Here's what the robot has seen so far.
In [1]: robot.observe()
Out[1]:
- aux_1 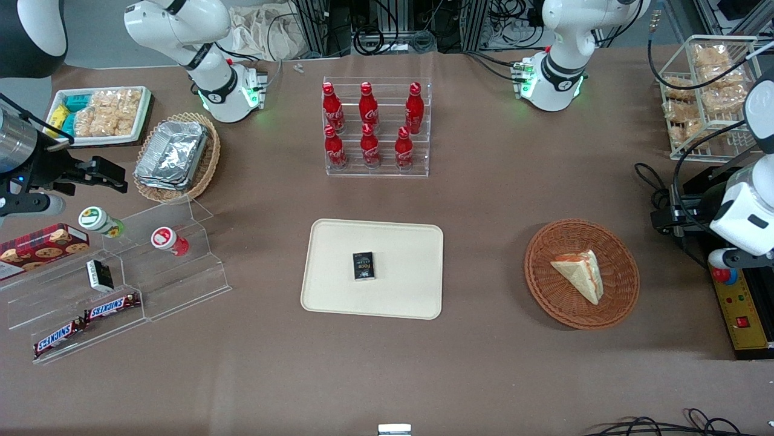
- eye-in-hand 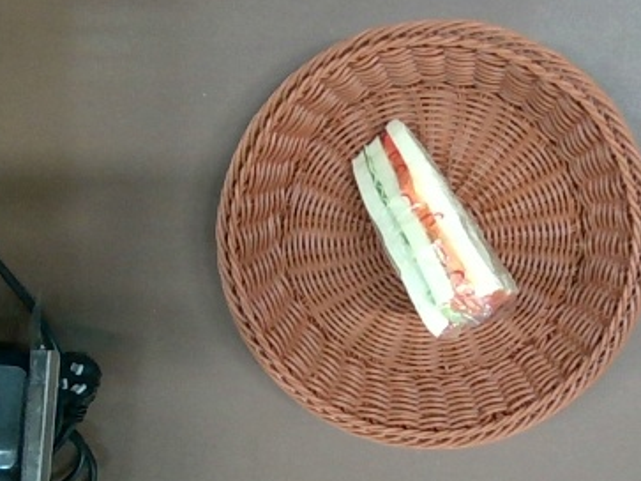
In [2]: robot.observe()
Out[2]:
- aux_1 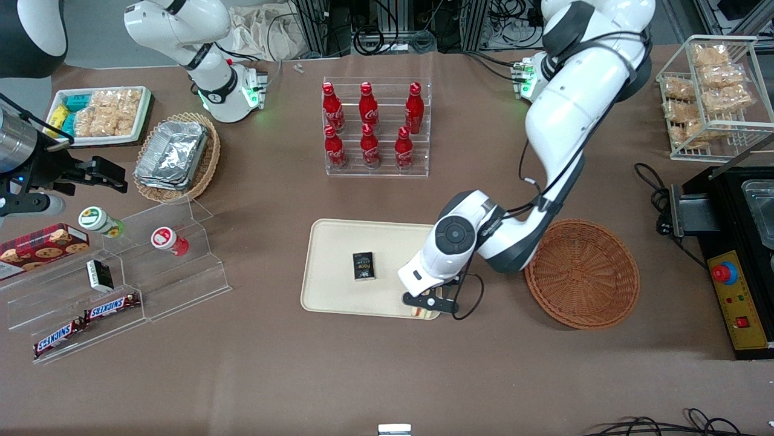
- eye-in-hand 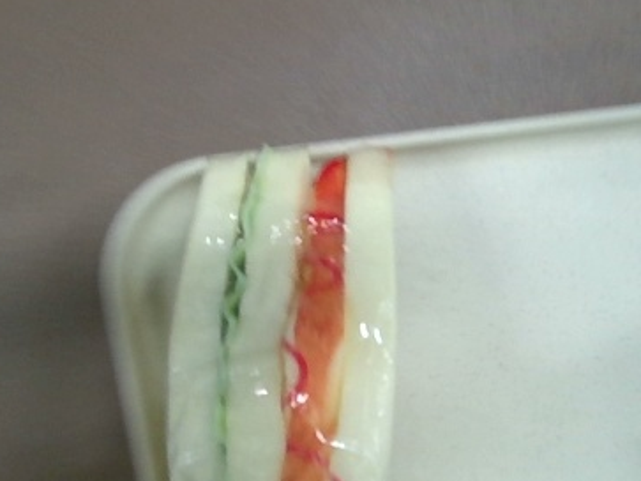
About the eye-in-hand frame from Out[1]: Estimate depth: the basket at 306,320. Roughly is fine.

52 centimetres

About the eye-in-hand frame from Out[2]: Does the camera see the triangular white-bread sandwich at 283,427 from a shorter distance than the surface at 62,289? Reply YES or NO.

YES

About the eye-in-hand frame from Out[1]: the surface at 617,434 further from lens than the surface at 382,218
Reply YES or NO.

YES

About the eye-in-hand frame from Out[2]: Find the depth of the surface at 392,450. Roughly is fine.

21 centimetres

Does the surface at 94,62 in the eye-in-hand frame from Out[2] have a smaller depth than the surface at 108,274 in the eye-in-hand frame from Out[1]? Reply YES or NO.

YES

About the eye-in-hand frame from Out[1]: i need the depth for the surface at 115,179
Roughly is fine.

54 centimetres

